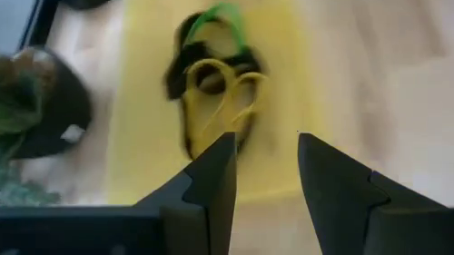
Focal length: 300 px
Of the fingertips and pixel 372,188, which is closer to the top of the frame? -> The fingertips are nearer the top of the frame than pixel 372,188.
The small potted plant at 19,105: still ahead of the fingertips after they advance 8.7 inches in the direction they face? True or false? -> false
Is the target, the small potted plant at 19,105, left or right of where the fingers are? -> Left, that's it.
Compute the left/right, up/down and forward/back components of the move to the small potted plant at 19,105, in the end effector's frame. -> Move 6.7 inches left, 0.9 inches down and 3.8 inches forward.
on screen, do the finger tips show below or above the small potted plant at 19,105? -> In the image, the finger tips are below the small potted plant at 19,105.
